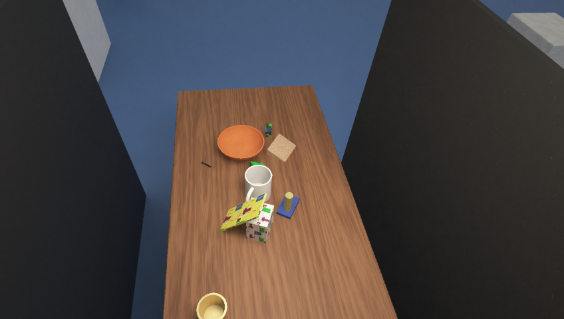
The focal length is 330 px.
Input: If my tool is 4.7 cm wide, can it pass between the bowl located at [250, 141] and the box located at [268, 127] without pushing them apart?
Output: no
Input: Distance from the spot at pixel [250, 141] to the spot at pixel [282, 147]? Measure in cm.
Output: 11.0
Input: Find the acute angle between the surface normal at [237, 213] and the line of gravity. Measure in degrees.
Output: 50
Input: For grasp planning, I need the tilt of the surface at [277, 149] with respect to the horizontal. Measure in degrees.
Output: 20
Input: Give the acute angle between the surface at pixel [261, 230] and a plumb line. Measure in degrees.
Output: 0
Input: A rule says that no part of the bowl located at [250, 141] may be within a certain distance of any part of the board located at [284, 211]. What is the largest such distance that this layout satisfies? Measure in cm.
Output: 15.3
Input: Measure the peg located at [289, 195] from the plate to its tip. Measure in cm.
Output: 6.3
